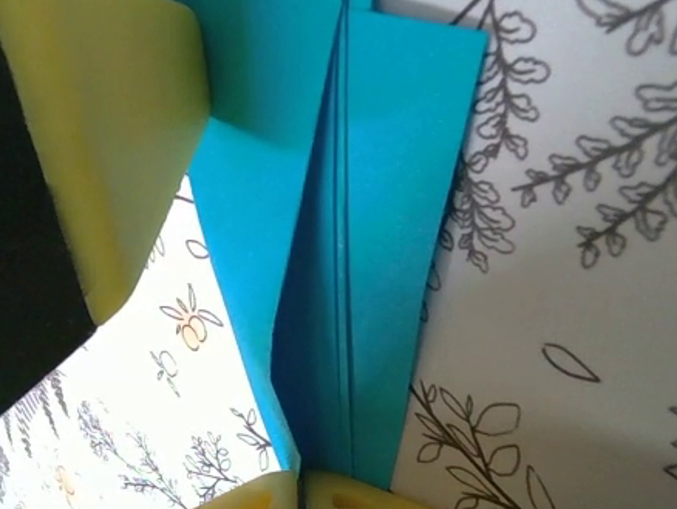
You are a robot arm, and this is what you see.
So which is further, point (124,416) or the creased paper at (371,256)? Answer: point (124,416)
